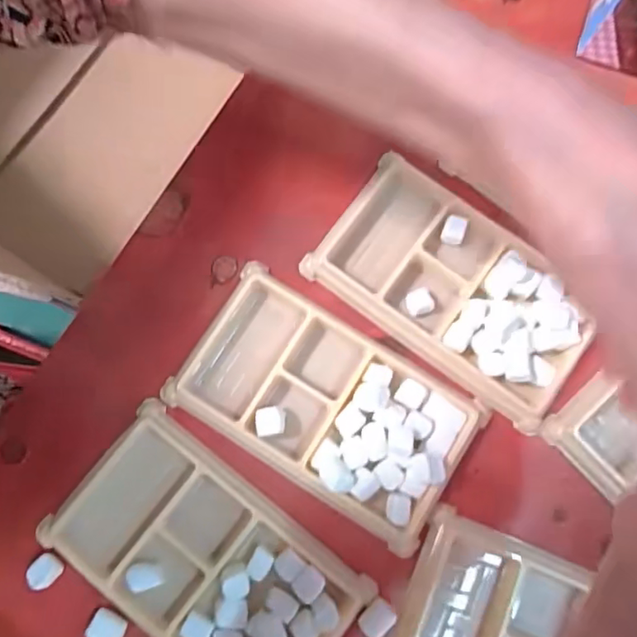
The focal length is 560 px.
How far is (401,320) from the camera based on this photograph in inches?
10.64

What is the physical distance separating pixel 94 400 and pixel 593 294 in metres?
0.218

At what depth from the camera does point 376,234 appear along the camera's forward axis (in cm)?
28.8

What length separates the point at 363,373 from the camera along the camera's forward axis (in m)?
0.265

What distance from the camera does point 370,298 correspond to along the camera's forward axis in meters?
0.272

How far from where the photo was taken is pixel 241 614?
0.240m

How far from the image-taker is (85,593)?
0.245m

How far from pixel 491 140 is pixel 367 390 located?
0.486 feet

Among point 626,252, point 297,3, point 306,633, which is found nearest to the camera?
point 626,252

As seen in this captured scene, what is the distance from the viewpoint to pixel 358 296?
275 millimetres

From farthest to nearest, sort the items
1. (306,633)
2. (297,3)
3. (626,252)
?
(306,633) > (297,3) > (626,252)

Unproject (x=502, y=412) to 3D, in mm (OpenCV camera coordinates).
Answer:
(89, 45, 272)

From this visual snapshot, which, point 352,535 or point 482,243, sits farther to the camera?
point 482,243

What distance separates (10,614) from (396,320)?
0.734ft

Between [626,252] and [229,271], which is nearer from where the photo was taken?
[626,252]

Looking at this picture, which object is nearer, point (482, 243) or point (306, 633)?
point (306, 633)

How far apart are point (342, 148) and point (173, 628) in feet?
0.786

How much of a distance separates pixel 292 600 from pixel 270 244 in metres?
0.169

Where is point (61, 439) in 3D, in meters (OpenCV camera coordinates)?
(-0.122, 0.057, 0.257)

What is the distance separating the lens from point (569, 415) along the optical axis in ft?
0.884

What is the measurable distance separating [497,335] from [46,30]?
0.791ft

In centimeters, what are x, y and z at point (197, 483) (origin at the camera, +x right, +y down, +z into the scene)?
(-5.7, 7.8, 25.7)

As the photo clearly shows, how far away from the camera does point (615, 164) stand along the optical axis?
0.427 feet
